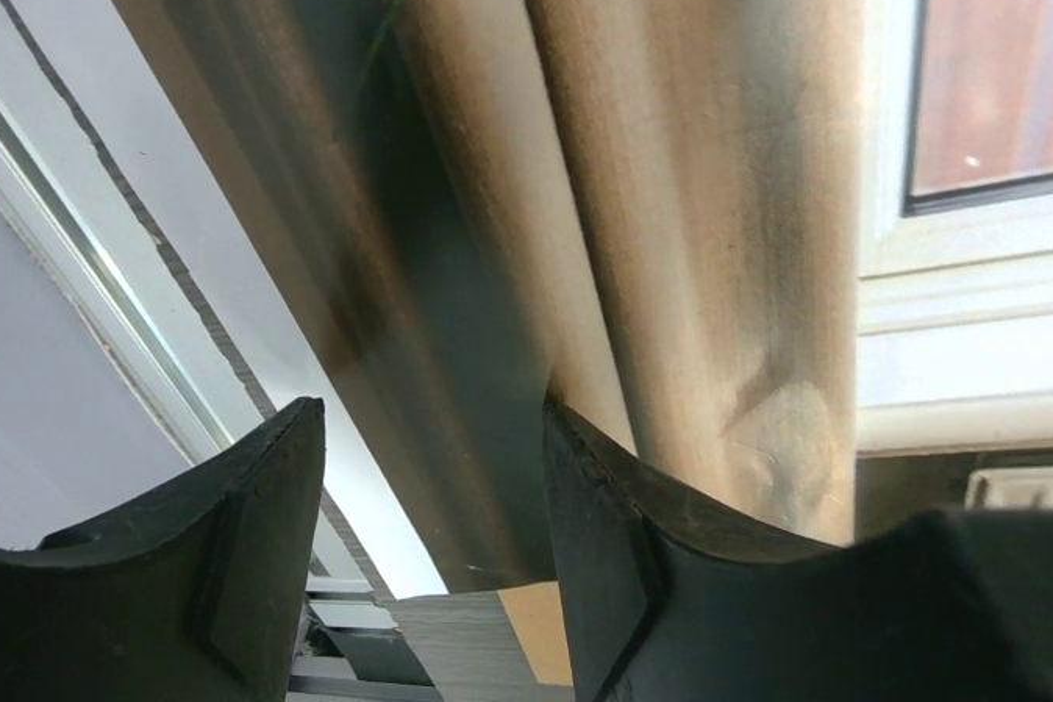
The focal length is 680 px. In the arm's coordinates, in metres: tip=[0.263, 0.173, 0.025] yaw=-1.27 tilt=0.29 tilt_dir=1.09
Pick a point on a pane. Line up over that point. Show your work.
Pane: pixel (1010, 122)
Spot straight below the gripper: (438, 386)
Error right in the image ≈ 0.085 m
Error up in the image ≈ 0.071 m
Image right, in the arm's axes = (cos(yaw), sin(yaw)) = (cos(-1.27), sin(-1.27)) = (0.296, -0.955)
Image up, in the arm's axes = (-sin(yaw), cos(yaw)) = (0.955, 0.296)
Move = error right × image right + error up × image up = 0.085 × (0.296, -0.955) + 0.071 × (0.955, 0.296) = (0.093, -0.060) m
Target = tip + move = (0.263, 0.173) + (0.093, -0.060) = (0.356, 0.113) m
Length of the move = √(0.093² + (-0.060)²) = 0.111 m
Lined up to begin with (within 0.02 m)? 0.111 ≥ 0.02, so no
